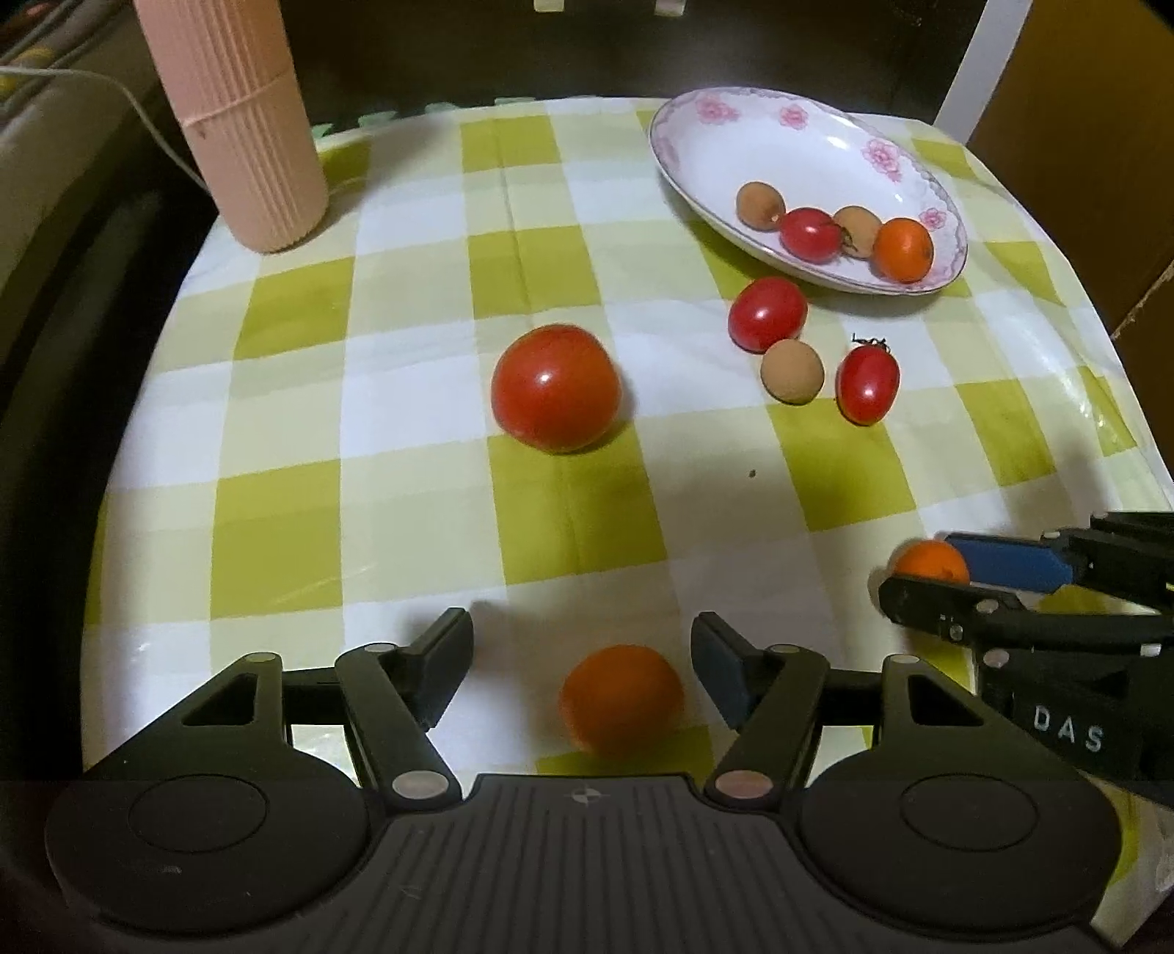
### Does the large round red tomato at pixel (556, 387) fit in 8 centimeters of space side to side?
yes

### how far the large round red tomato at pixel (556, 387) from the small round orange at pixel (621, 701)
They're about 9.6 centimeters apart.

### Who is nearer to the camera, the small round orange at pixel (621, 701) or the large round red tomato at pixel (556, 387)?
The small round orange.

